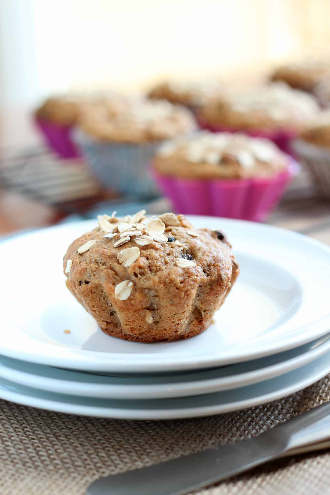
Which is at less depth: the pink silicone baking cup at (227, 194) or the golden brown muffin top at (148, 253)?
golden brown muffin top
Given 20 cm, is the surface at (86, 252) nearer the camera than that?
no
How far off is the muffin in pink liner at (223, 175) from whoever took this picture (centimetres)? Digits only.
45
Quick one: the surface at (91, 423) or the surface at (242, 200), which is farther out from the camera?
surface at (242, 200)
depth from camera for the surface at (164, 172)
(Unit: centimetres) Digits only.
47
